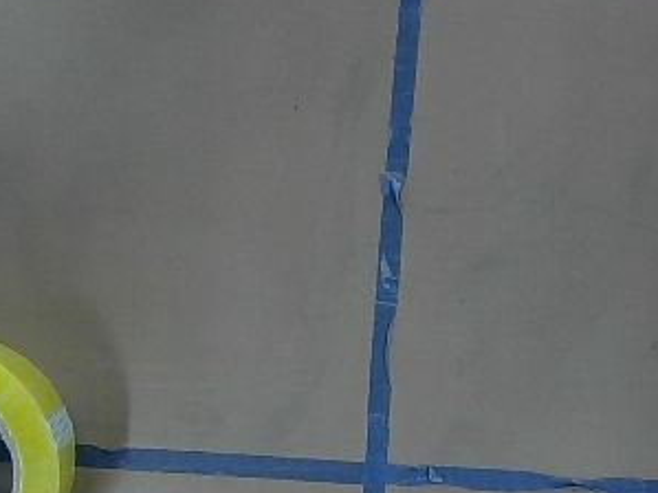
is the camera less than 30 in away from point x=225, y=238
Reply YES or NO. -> YES.
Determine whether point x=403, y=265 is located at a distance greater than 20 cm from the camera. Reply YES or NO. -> YES.
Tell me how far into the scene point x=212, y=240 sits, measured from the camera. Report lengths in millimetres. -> About 447 mm.
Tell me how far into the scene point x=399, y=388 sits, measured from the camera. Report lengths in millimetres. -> About 453 mm.
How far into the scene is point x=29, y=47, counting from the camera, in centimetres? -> About 44.1 cm.
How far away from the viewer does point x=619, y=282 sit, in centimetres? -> About 46.5 cm.
